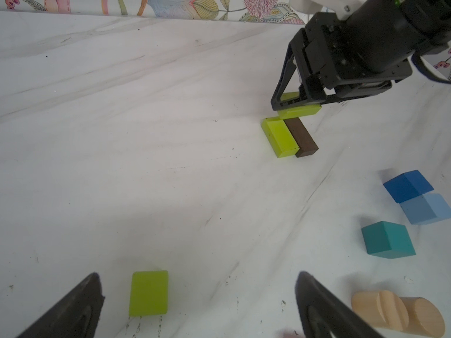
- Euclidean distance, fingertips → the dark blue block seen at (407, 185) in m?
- 0.330 metres.
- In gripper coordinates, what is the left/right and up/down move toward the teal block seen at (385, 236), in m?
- Right: 0.210 metres, down: 0.072 metres.
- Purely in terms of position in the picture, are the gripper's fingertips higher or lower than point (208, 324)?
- Higher.
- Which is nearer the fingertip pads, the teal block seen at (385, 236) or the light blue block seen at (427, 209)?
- The teal block.
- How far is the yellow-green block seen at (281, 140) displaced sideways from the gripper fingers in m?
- Right: 0.121 metres.
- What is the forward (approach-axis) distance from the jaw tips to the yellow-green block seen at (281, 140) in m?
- 0.210 metres.
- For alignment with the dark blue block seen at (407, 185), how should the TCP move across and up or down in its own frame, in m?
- Right: 0.282 metres, down: 0.048 metres.
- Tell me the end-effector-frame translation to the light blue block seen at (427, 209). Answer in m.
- Right: 0.291 metres, down: 0.065 metres, forward: 0.139 metres.
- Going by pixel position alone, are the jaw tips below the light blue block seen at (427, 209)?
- Yes.
